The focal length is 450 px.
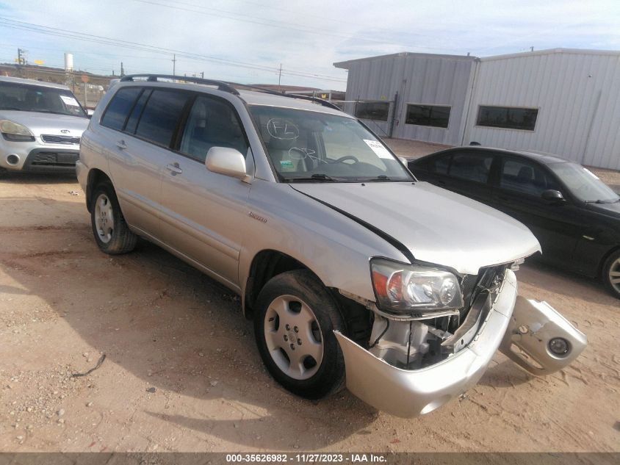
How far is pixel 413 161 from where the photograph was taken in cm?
773

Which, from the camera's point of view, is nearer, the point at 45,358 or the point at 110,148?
the point at 45,358

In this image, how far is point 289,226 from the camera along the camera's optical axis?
2.71 meters

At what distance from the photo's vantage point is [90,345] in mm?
3198

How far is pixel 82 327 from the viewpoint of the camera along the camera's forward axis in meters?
3.41

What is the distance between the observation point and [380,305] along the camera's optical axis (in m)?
2.22

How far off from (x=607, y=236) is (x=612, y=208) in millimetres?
477

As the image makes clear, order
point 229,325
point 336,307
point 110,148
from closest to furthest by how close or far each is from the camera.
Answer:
point 336,307, point 229,325, point 110,148

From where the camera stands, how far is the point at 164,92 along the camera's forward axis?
4190 mm

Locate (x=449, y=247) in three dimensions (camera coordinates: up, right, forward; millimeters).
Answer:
(-83, 748, 2419)

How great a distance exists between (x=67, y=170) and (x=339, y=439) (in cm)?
759

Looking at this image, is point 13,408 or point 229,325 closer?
point 13,408

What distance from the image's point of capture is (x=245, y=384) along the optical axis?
9.62 feet

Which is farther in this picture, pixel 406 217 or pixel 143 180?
pixel 143 180

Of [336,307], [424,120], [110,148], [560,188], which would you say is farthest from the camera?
[424,120]

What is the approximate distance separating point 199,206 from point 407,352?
1.93 metres

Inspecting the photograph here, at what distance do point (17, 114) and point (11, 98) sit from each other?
92 centimetres

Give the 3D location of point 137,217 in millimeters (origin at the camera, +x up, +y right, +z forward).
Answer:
(146, -1632, 4264)

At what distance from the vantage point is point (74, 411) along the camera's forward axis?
257cm

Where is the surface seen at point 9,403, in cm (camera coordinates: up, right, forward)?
(-97, -171, 256)

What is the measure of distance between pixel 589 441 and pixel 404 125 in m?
22.6

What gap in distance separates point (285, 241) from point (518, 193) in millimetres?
4502

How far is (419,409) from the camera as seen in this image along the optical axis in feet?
7.23
